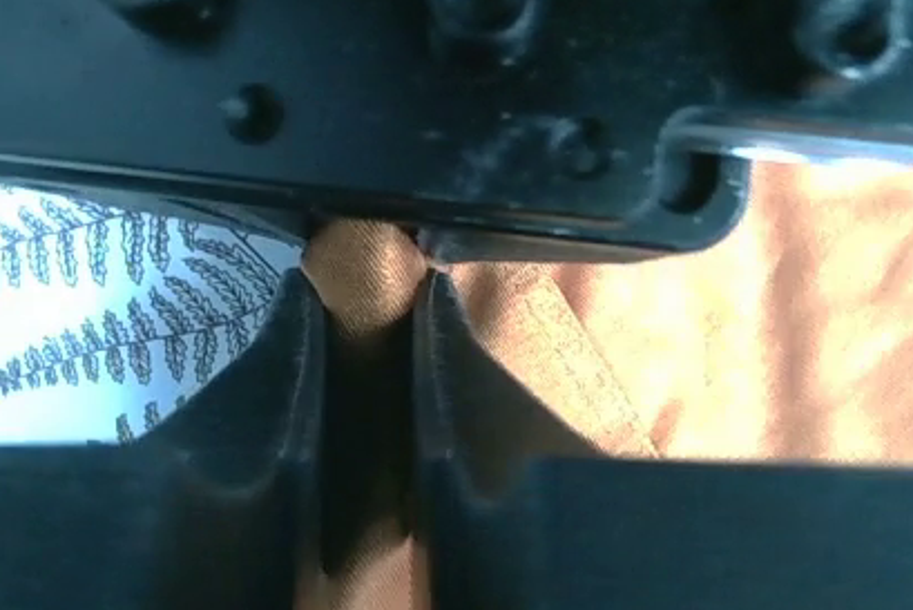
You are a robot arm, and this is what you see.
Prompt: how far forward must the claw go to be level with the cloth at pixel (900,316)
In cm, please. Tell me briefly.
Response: Around 1.5 cm to go.

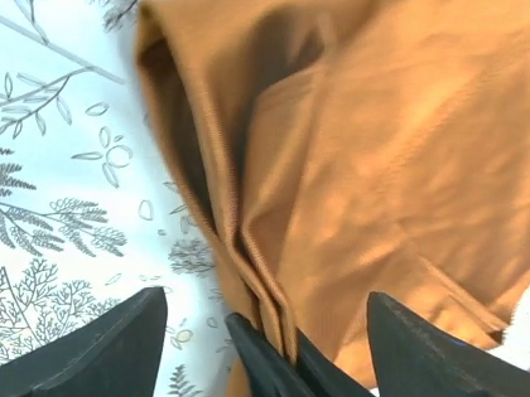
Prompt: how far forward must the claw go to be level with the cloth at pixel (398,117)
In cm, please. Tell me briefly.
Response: Around 9.8 cm to go.

